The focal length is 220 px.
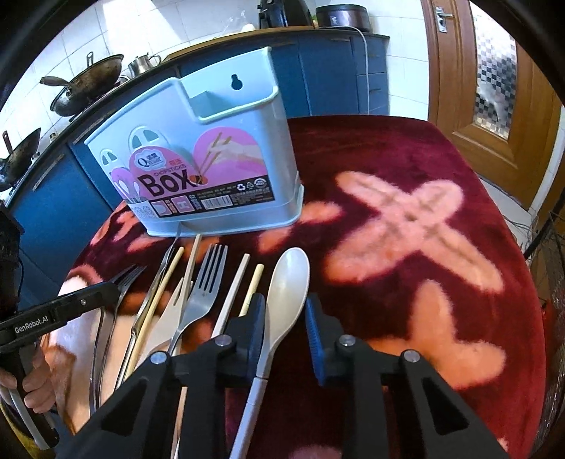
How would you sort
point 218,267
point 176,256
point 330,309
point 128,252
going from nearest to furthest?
point 330,309 → point 218,267 → point 176,256 → point 128,252

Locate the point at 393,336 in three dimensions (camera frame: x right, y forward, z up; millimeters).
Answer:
(60, 100, -50)

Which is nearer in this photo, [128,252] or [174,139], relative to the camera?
[174,139]

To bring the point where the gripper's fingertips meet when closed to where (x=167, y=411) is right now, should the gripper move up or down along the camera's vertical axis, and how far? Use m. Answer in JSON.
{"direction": "down", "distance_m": 0.018}

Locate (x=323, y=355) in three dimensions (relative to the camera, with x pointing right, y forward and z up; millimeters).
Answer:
(15, 71, -40)

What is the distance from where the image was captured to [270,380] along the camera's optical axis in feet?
0.329

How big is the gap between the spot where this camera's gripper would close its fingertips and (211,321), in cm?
5.0

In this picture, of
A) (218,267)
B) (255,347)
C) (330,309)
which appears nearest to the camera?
(255,347)

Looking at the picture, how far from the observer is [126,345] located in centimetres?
12.8

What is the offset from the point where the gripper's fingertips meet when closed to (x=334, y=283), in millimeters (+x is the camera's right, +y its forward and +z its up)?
(31, 2, 12)

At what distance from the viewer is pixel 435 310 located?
0.330 ft

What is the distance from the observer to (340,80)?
2.582ft

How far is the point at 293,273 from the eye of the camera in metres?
0.132

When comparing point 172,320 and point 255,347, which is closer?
point 255,347

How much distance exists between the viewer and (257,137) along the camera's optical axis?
12.6cm

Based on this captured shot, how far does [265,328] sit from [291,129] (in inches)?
12.22

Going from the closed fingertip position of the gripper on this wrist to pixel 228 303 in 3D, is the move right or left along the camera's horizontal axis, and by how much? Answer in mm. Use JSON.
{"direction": "left", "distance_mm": 36}

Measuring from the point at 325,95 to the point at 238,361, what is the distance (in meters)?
1.039

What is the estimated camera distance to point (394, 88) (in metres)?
0.989

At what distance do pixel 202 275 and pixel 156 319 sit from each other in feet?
0.179

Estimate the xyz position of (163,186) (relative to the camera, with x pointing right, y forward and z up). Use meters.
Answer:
(-0.100, 0.157, 0.049)

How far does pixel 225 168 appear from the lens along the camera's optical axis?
0.143 m

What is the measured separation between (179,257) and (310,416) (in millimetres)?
158

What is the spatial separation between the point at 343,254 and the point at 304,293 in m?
0.043

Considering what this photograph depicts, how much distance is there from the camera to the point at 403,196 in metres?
0.173

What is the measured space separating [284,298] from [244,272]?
0.127 feet

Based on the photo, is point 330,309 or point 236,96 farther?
point 236,96
